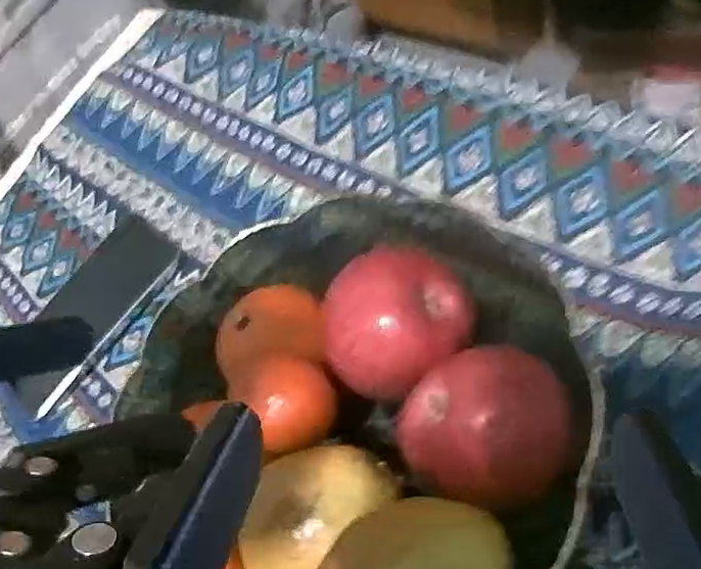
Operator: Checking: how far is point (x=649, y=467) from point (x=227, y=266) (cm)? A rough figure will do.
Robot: Straight line: 28 centimetres.
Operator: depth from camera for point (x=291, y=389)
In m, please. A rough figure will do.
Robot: Point (x=291, y=389) sits about 0.26 metres away.
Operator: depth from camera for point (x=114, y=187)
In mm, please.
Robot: Approximately 473 millimetres.
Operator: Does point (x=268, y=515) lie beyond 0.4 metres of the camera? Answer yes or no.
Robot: no
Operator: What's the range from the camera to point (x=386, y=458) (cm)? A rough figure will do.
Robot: 28 centimetres, roughly.
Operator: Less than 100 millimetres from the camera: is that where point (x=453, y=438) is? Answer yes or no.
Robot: no
